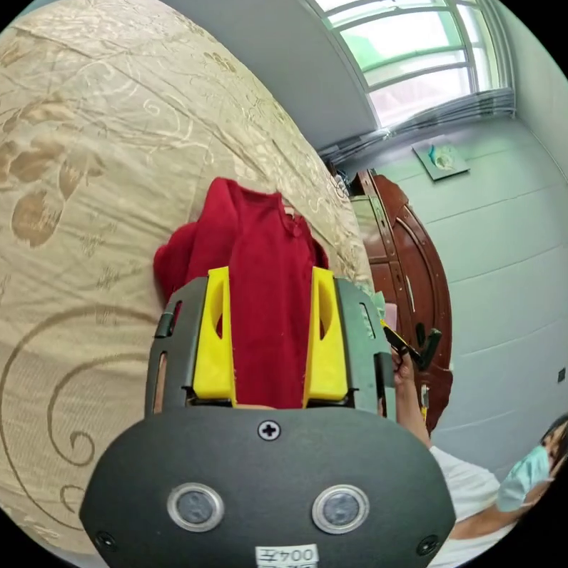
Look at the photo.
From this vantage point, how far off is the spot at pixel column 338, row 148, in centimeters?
193.0 centimeters
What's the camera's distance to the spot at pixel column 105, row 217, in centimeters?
21.4 centimeters
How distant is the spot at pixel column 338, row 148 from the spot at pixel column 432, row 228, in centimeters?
133.1 centimeters
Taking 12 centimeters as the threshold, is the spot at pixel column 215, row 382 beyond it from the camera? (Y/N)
N
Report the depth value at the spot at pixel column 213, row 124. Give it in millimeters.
450 millimeters
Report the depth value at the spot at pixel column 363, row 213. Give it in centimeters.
166.7 centimeters
